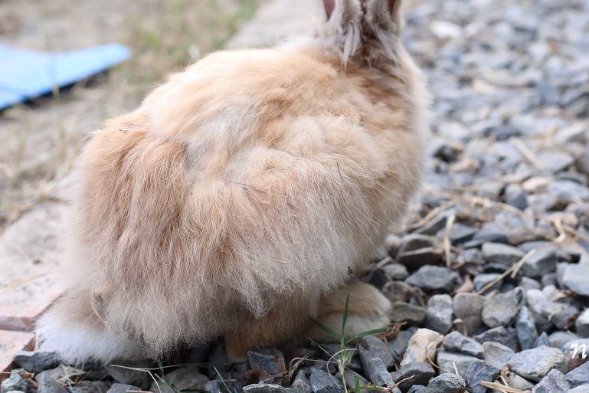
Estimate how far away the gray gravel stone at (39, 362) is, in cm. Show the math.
Opposite edges: (13, 361), (59, 363)
Actual size: about 3.4 cm
Size in pixels = sqrt((59 - 13)^2 + (363 - 361)^2) = 46 px
Focal length: about 1370 px
Distance from the camera = focal length * actual size / size in pixels = 1370 * 3.4 / 46 = 101.3 cm
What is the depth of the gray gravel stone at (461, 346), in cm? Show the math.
Opposite edges: (443, 338), (484, 350)
Actual size: about 3.2 cm
Size in pixels = sqrt((484 - 443)^2 + (350 - 338)^2) = 43 px
Distance from the camera = focal length * actual size / size in pixels = 1370 * 3.2 / 43 = 102.0 cm
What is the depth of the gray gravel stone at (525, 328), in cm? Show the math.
Opposite edges: (521, 306), (531, 348)
Actual size: about 3.3 cm
Size in pixels = sqrt((531 - 521)^2 + (348 - 306)^2) = 43 px
Distance from the camera = focal length * actual size / size in pixels = 1370 * 3.3 / 43 = 105.1 cm
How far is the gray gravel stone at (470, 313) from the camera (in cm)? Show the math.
Opposite edges: (468, 292), (468, 335)
Actual size: about 3.3 cm
Size in pixels = 335 - 292 = 43 px
Distance from the camera = focal length * actual size / size in pixels = 1370 * 3.3 / 43 = 105.1 cm
